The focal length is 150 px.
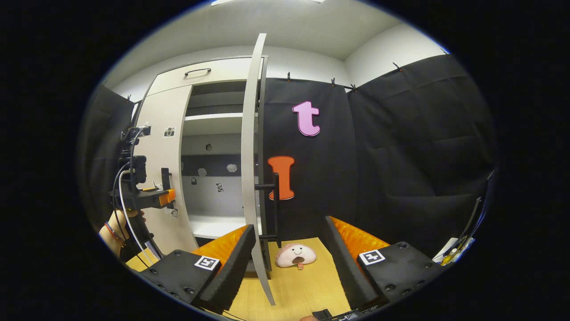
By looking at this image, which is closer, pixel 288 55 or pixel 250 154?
pixel 250 154

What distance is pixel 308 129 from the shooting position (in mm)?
769

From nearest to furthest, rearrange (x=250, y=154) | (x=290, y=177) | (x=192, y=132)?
(x=250, y=154) → (x=192, y=132) → (x=290, y=177)

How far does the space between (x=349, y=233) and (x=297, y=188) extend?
607mm

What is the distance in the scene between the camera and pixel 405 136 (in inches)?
23.49

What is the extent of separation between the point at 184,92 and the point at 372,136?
39.90 inches

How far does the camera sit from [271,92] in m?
0.72

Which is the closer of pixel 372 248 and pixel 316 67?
pixel 372 248

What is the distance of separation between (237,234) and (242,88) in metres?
0.51

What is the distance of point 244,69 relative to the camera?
37.0 centimetres

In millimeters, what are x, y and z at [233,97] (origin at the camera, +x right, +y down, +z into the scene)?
(-223, -318, 512)

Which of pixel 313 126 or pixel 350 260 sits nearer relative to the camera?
pixel 350 260

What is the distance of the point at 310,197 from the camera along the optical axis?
728 millimetres

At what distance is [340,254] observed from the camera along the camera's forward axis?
78 millimetres

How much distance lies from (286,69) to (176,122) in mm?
1093

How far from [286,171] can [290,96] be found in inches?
19.67

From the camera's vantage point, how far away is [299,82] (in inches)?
31.07

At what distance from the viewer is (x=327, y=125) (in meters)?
0.82

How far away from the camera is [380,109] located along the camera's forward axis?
73.0 cm

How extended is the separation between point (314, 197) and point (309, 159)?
23.1cm

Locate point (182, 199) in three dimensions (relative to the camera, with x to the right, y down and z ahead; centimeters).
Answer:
(-24.4, 9.6, 26.3)

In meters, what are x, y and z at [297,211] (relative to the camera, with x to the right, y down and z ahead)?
(0.060, 0.275, 0.689)

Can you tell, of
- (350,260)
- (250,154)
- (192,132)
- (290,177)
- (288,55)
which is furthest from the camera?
(288,55)
